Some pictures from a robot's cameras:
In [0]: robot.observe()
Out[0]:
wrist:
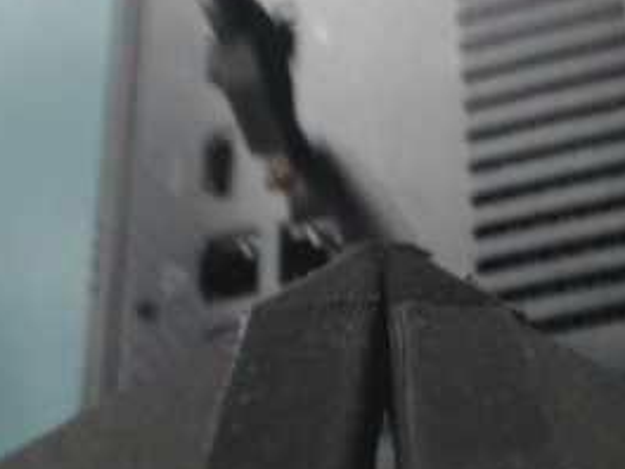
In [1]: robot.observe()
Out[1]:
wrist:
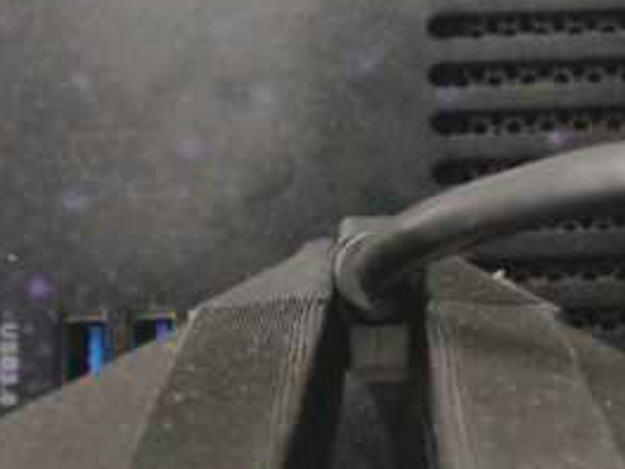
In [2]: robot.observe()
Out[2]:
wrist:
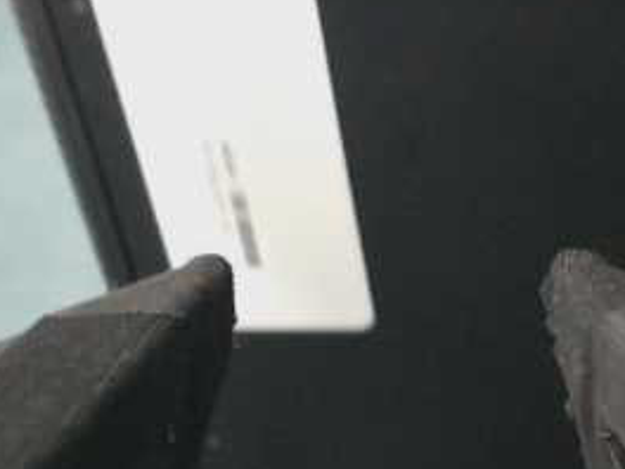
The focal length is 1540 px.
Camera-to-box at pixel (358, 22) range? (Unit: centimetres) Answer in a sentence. The depth at the box at pixel (358, 22) is 27.2 cm.
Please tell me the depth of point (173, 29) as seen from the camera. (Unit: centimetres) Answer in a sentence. The distance between the lens and point (173, 29) is 27.8 cm.
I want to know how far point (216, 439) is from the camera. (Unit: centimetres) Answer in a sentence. Point (216, 439) lies at roughly 35.4 cm from the camera.
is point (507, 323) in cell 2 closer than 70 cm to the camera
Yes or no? yes
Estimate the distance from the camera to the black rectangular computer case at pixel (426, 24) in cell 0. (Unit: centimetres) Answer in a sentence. The estimated depth of the black rectangular computer case at pixel (426, 24) in cell 0 from the camera is 27.9 cm.
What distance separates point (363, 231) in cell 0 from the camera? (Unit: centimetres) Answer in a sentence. The depth of point (363, 231) in cell 0 is 26.0 cm.
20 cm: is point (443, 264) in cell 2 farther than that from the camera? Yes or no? yes
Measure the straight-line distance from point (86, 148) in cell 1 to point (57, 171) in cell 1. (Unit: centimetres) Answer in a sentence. The direct distance between point (86, 148) in cell 1 and point (57, 171) in cell 1 works out to 0.5 cm.
